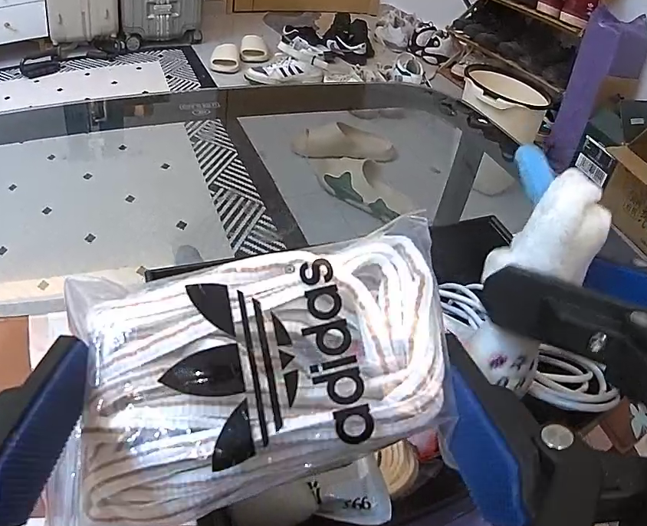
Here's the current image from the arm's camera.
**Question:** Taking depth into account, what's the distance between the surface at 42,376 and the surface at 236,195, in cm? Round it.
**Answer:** 29 cm

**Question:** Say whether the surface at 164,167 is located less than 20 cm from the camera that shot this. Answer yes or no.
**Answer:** no

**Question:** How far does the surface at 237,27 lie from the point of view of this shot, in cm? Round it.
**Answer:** 200 cm

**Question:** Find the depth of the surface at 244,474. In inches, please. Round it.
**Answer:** 4 in

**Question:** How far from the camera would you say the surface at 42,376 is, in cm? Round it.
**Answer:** 9 cm

